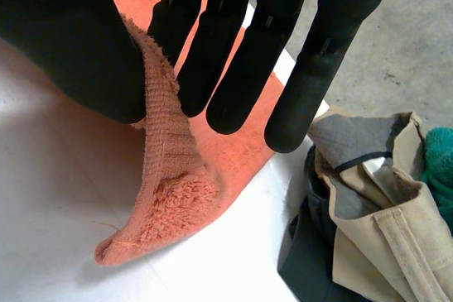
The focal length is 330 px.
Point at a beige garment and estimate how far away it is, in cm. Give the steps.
Pixel: (392, 252)
Edge pixels: (334, 243), (446, 226)
Size in pixels = √((446 − 334)² + (243 − 226)²) = 113 px
Real size ≈ 6.2 cm
Distance from the camera = focal length × real size / size in pixels = 330 × 6.2 / 113 = 18.1 cm
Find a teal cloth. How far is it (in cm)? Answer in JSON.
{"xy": [437, 177], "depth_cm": 23.7}
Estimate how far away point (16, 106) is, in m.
0.16
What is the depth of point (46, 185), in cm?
14.7
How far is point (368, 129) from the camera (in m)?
0.28
